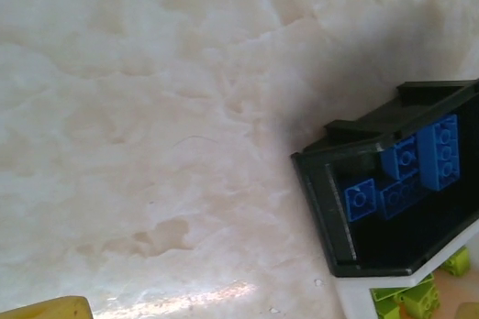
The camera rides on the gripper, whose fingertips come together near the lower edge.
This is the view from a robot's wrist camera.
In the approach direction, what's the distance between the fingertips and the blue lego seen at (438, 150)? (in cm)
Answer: about 23.7 cm
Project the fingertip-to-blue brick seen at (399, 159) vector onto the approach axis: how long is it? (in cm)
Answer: about 23.9 cm
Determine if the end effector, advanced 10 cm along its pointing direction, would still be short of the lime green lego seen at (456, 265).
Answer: yes
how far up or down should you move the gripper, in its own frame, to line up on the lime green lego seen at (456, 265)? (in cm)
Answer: down by 18.3 cm
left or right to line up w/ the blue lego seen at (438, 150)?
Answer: right
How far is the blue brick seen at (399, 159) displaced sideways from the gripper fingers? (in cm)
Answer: right by 11.6 cm
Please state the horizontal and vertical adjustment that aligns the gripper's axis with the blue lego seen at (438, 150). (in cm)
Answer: right by 14.9 cm, down by 4.1 cm
